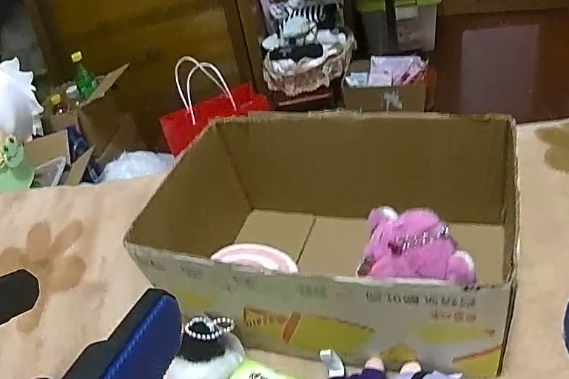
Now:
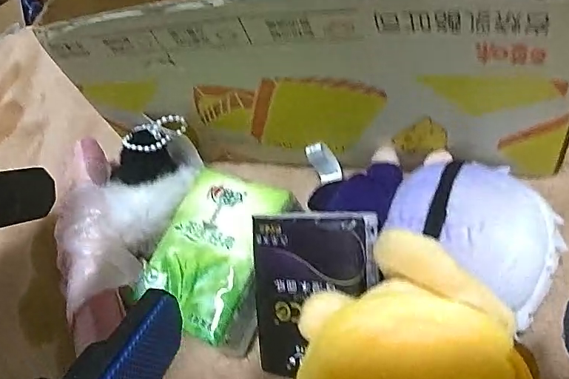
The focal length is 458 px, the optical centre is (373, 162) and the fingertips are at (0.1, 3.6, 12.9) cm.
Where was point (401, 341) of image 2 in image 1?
out of view
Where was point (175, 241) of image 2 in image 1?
out of view
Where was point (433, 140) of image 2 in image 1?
[407, 356]
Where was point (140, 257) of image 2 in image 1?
out of view
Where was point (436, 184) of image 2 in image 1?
out of view
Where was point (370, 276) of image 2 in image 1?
out of view
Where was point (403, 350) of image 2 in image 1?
out of view
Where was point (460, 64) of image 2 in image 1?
[421, 320]
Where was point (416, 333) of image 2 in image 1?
out of view
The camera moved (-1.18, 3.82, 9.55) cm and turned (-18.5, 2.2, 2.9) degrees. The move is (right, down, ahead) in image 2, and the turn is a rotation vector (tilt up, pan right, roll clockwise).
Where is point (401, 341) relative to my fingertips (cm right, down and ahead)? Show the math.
Match in image 1: out of view, so can't triangulate
Depth ≈ 11.6 cm
Right of the camera ≈ 0.7 cm
Down from the camera ≈ 4.8 cm
From the fingertips = (right, down, depth) - fingertips = (0.7, 4.8, 11.6) - (0.1, 3.6, 12.9) = (0.6, 1.2, -1.3) cm
Is that point where the fingertips would close? yes
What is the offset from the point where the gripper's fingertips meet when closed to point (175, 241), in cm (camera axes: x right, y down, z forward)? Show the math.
Match in image 1: out of view, so can't triangulate
Depth ≈ 18.6 cm
Right of the camera ≈ -8.7 cm
Down from the camera ≈ 3.5 cm
From the fingertips = (right, down, depth) - fingertips = (-8.7, 3.5, 18.6) - (0.1, 3.6, 12.9) = (-8.8, -0.1, 5.7) cm
Is that point where the fingertips would close? no
